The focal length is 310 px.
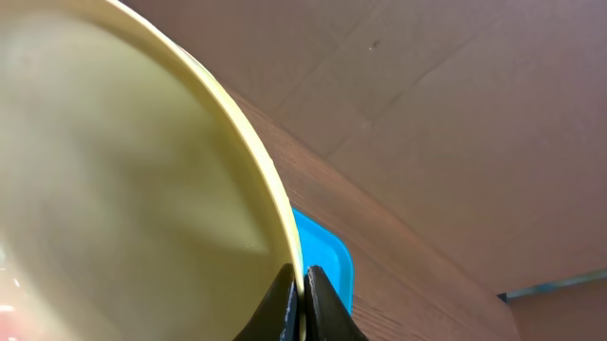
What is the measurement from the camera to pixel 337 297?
7.1cm

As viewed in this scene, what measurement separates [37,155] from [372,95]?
506mm

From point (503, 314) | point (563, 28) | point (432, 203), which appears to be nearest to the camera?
point (563, 28)

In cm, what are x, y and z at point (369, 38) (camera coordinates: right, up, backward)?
(11.0, 21.1, -49.2)

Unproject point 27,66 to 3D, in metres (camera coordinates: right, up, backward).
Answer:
(-0.096, 0.036, -0.107)

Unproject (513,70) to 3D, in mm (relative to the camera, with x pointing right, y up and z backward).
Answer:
(343, 159, -490)

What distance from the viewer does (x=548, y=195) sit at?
63.0 cm

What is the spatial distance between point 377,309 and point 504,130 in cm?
39.4

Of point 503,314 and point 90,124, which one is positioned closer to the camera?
point 90,124

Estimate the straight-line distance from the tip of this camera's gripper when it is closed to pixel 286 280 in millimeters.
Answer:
16

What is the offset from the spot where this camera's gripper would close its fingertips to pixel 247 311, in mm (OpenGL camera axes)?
(-19, -16, -15)

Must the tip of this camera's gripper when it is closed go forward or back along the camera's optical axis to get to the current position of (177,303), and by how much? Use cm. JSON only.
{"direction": "forward", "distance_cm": 2.8}

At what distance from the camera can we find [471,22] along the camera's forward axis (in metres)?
0.456

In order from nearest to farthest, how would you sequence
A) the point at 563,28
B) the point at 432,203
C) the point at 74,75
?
the point at 74,75 < the point at 563,28 < the point at 432,203

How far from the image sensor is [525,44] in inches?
18.30

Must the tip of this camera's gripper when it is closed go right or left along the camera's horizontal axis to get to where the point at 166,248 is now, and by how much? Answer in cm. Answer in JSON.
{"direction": "left", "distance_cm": 5.2}

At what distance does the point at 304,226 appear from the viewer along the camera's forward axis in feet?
1.649

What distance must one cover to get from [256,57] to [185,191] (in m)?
0.475

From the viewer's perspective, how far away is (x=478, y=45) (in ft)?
1.560

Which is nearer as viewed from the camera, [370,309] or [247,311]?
[247,311]

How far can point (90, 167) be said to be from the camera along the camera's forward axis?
0.118 metres

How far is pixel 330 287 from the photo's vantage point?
7.7cm

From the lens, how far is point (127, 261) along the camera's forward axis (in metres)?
0.126

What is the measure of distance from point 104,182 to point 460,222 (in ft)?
2.474

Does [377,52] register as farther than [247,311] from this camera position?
Yes

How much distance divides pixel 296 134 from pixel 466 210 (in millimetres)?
418

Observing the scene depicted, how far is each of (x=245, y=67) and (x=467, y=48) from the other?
37.0cm
